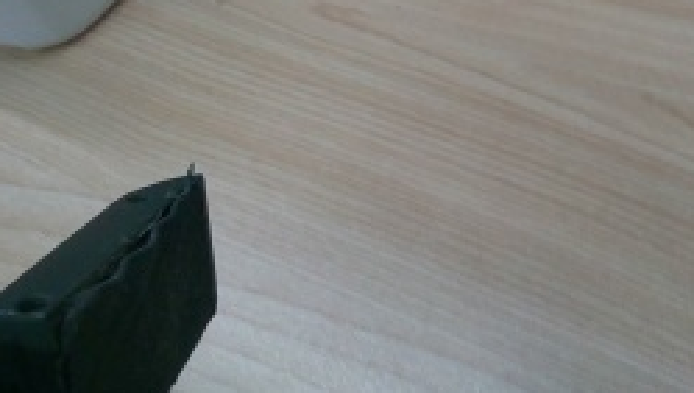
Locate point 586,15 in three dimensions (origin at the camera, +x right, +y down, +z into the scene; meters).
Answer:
(0.083, -0.063, 0.197)

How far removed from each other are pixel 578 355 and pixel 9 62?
20.8cm

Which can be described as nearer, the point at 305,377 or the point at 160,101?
the point at 305,377

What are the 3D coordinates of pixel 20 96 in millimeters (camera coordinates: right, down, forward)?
(-107, -34, 214)

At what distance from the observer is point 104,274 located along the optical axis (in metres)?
0.070

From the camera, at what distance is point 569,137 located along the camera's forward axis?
0.174 metres

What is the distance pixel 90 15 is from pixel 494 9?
0.141 metres

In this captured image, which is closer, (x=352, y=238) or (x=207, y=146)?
(x=352, y=238)

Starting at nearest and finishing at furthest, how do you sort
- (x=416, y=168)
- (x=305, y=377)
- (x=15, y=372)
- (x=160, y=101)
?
(x=15, y=372)
(x=305, y=377)
(x=416, y=168)
(x=160, y=101)

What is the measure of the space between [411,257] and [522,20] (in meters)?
0.096

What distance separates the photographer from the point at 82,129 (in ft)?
0.665

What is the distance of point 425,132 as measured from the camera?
18.3cm

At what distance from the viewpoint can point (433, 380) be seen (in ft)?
0.482

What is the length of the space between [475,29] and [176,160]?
0.106 metres

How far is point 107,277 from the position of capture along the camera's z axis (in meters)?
0.070

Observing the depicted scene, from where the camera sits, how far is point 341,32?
0.209m

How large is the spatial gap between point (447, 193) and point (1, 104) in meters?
0.151

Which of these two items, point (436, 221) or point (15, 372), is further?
point (436, 221)

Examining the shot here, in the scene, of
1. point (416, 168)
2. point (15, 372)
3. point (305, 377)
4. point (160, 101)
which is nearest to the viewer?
point (15, 372)

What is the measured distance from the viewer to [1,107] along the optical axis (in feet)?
0.698

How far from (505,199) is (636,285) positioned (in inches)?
1.63

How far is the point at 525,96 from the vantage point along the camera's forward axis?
0.184 m

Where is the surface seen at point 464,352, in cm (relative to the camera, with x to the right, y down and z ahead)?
(2.9, 3.8, 14.9)
